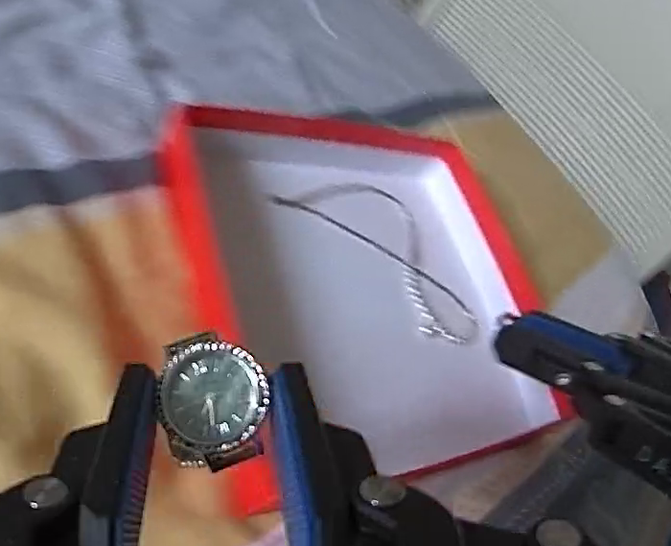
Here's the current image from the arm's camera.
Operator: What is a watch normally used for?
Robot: Telling the time
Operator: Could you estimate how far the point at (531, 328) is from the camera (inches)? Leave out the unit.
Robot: 10
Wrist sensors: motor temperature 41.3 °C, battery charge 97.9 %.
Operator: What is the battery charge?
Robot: The battery charge is 97.9 %.
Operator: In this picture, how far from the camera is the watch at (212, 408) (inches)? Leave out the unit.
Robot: 4
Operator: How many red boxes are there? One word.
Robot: One
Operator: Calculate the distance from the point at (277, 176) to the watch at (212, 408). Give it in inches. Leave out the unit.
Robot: 10
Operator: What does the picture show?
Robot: A black gripper holds a watch with a sparkly rim beside an open red box with a white inside and a thin silvery chain in it, all on striped fabric.
